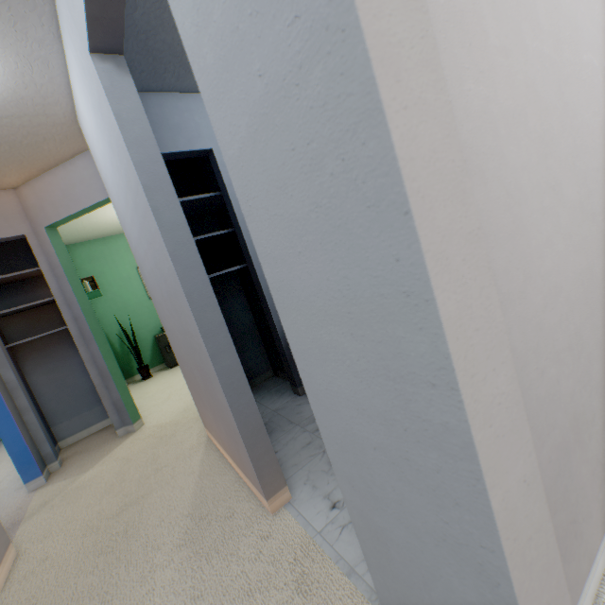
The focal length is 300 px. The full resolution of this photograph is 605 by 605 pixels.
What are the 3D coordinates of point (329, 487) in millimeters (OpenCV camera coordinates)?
(134, 919, 1504)

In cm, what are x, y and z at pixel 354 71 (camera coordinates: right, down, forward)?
(5, -23, 30)

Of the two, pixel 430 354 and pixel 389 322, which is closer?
pixel 430 354

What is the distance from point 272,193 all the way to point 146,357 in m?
5.79

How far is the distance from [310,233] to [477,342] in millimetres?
261

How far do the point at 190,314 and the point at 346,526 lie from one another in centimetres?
112

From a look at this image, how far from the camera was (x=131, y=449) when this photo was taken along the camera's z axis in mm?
2666

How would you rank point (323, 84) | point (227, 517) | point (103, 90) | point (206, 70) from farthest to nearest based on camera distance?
point (227, 517), point (103, 90), point (206, 70), point (323, 84)

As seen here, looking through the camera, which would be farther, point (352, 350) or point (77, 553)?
point (77, 553)

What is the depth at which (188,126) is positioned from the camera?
7.23 ft

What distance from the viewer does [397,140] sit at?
0.30 meters

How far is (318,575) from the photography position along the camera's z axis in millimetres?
1113

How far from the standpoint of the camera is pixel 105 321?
16.9 ft

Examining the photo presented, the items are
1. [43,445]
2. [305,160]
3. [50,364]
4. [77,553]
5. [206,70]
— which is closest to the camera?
[305,160]

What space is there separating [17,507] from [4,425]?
0.63 m

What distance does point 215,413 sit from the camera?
1.78 metres

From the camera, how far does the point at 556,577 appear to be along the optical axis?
0.43 meters

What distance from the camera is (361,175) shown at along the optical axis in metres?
0.34

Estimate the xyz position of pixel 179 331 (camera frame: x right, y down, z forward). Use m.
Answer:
(-0.73, 0.17, 1.78)

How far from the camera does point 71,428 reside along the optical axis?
3303 millimetres

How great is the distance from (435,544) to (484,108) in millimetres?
822

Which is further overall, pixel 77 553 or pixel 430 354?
pixel 77 553

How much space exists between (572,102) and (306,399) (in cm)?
226
